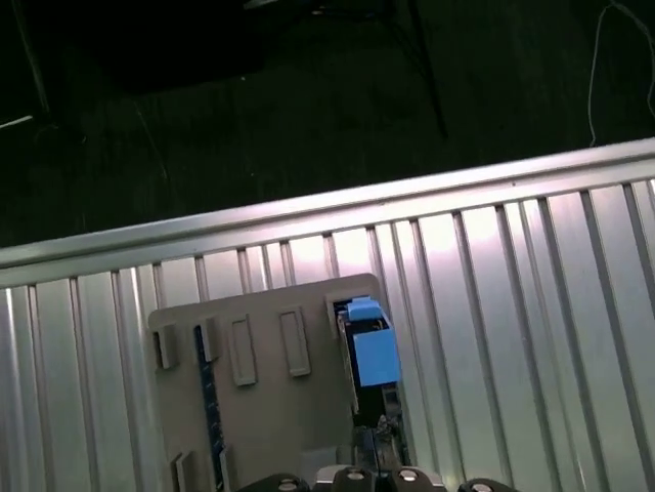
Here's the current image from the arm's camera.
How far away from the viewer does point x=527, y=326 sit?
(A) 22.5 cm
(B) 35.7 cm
B
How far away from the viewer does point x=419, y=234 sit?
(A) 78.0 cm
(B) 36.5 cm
B
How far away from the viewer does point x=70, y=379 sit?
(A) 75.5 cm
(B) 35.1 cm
B
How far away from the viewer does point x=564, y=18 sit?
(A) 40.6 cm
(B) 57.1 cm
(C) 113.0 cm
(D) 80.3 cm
C
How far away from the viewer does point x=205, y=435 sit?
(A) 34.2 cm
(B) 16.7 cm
A
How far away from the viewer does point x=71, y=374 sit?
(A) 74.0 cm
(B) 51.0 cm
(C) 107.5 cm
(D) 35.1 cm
D
